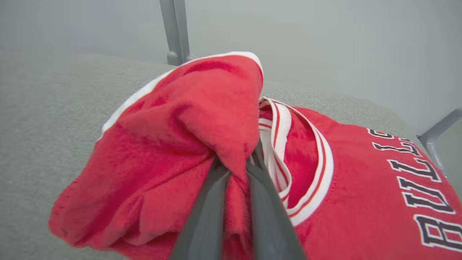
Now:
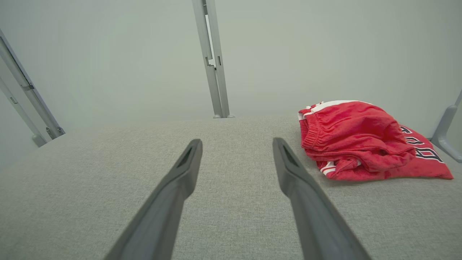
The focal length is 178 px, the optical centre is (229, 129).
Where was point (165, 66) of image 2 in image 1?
out of view
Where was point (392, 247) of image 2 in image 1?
out of view
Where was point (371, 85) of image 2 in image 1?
[386, 57]
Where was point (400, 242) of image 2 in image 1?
out of view
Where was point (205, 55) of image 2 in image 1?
out of view
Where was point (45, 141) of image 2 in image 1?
out of view
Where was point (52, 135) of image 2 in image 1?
out of view
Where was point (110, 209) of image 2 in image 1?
out of view
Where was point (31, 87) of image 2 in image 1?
out of view
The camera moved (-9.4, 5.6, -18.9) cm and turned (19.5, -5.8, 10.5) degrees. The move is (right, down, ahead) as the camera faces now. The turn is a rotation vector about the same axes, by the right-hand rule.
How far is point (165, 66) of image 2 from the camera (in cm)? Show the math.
Same point in image 1: out of view, so can't triangulate
Depth ≈ 77.5 cm
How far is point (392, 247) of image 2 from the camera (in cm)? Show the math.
Same point in image 1: out of view, so can't triangulate
Depth ≈ 19.2 cm
